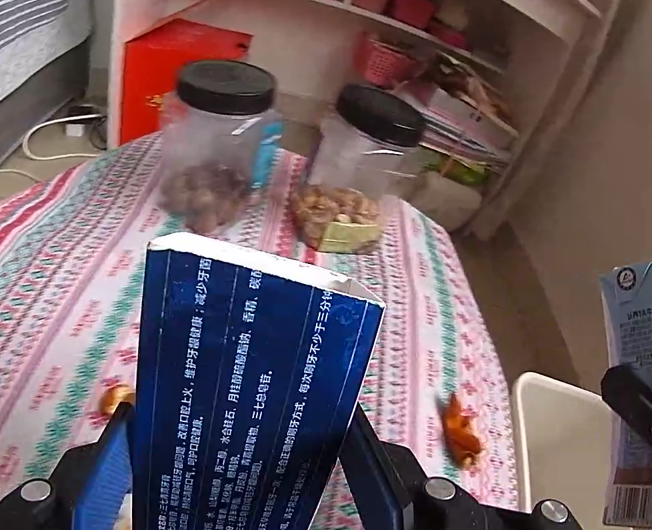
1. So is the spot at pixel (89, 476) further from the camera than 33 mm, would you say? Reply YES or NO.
YES
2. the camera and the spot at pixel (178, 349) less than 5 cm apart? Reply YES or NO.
NO
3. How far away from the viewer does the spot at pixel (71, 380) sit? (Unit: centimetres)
25.5 cm
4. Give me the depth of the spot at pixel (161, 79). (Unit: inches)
32.2 in
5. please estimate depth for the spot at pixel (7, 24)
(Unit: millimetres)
527 mm
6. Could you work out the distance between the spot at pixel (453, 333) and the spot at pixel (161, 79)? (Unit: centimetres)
81.0 cm
